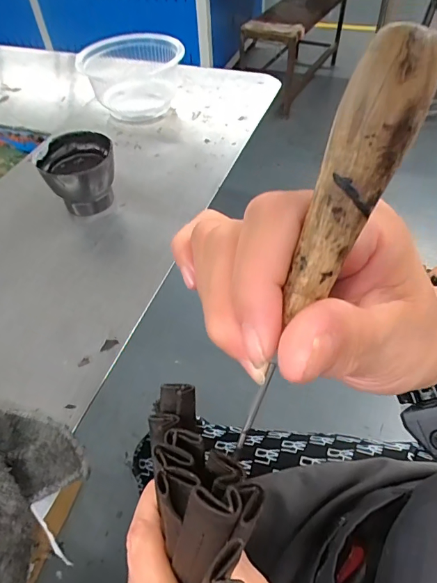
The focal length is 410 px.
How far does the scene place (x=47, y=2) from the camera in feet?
6.038

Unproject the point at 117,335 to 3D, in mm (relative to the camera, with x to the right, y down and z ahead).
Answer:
(-69, 30, 280)

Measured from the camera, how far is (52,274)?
0.320 metres

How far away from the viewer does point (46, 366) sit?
266mm

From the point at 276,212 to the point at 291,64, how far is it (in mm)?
2081

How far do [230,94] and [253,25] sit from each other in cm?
147.9

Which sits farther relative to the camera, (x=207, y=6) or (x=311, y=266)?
(x=207, y=6)

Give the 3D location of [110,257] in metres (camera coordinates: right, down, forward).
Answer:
(-0.088, -0.028, 0.333)

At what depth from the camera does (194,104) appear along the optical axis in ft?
1.556

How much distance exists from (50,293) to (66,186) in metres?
0.093

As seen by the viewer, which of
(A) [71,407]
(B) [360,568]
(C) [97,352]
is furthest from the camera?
(B) [360,568]

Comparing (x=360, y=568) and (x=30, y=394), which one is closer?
(x=30, y=394)

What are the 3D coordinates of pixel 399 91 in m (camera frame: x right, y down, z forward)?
(0.039, -0.043, 0.089)

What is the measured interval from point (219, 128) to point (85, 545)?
98.6cm

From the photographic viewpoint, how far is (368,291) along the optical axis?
133mm

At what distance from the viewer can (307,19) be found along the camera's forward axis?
190.2 centimetres

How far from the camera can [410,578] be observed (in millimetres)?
224

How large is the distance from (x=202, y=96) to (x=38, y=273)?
0.305 meters

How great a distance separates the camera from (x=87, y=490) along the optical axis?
1.054 metres

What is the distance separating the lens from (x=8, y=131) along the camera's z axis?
0.465 metres

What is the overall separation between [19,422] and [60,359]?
1.78 inches

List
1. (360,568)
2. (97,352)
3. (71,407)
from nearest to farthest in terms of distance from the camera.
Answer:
1. (71,407)
2. (97,352)
3. (360,568)
